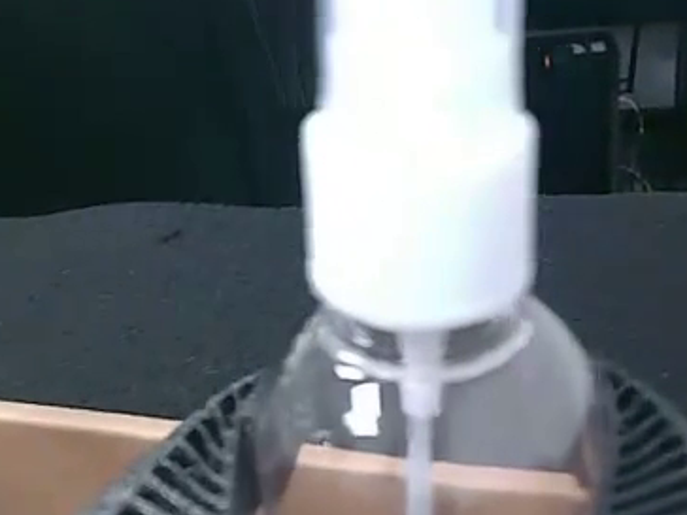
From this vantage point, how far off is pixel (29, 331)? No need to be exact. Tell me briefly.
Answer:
Roughly 0.26 metres from the viewpoint.
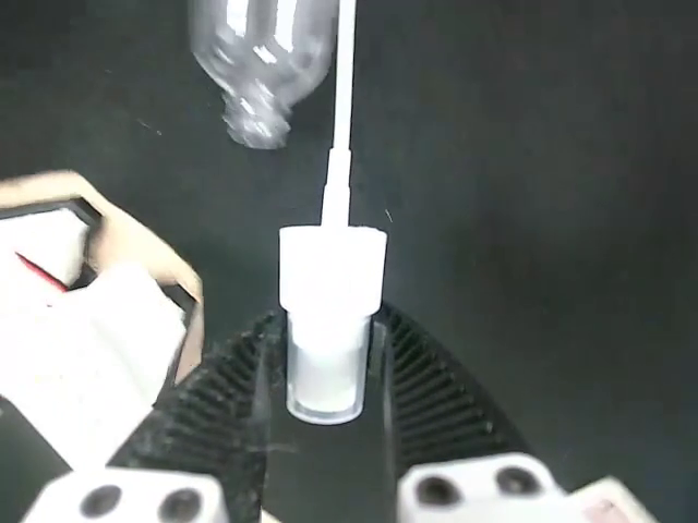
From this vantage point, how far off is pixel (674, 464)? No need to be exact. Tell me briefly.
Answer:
Roughly 0.27 metres from the viewpoint.
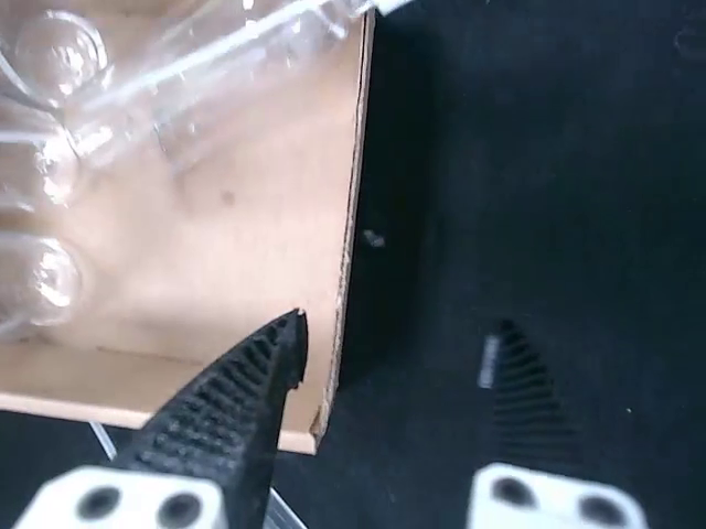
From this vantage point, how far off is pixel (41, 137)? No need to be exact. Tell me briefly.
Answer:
Roughly 0.20 metres from the viewpoint.
